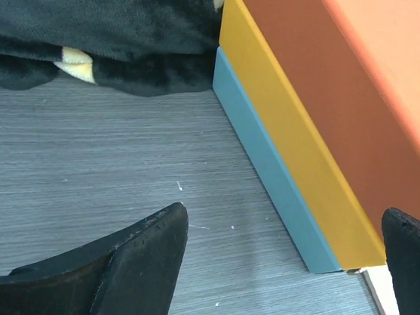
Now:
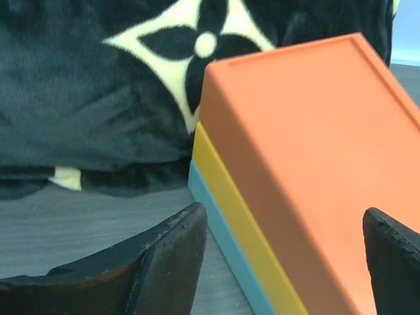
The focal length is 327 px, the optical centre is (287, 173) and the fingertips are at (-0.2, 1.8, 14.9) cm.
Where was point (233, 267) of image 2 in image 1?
[264, 179]
